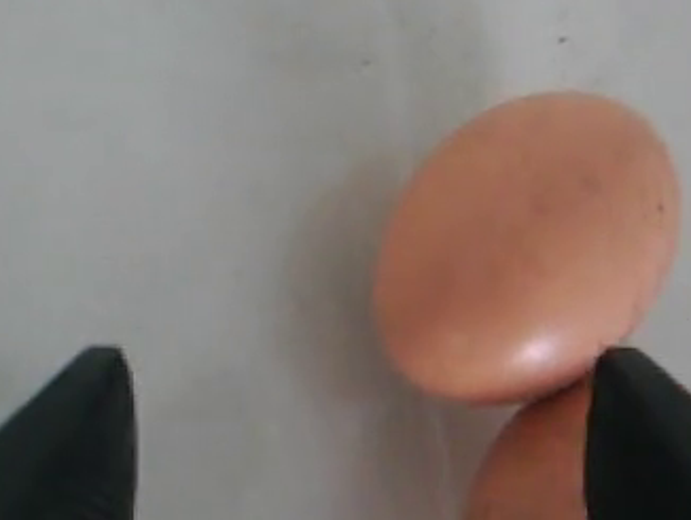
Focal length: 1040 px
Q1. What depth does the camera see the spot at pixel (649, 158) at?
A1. 15.0 cm

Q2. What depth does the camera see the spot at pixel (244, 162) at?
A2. 17.6 cm

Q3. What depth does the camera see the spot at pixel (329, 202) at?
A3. 18.2 cm

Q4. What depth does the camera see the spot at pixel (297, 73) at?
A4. 18.2 cm

